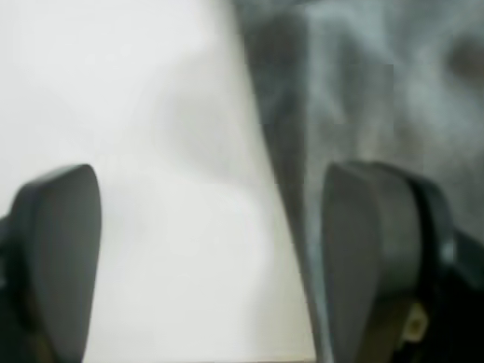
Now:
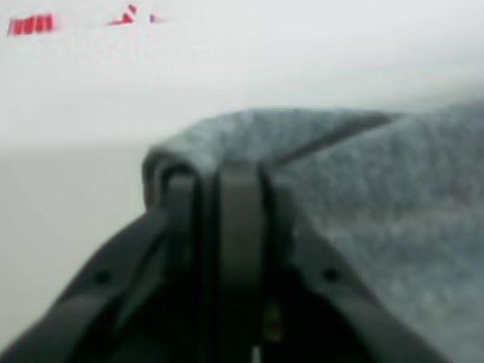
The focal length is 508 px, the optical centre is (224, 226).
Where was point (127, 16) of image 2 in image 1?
out of view
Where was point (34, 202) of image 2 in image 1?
out of view
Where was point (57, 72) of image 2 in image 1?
out of view
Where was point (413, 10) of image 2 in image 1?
out of view
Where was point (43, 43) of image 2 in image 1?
out of view
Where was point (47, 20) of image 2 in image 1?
out of view
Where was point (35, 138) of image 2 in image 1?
out of view
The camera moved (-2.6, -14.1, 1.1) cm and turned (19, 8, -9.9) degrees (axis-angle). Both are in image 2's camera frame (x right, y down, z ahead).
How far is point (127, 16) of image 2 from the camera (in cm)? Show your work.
Same point in image 1: out of view, so can't triangulate
Depth ~ 21.7 cm
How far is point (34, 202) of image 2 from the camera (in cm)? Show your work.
Same point in image 1: out of view, so can't triangulate
Depth ~ 21.4 cm
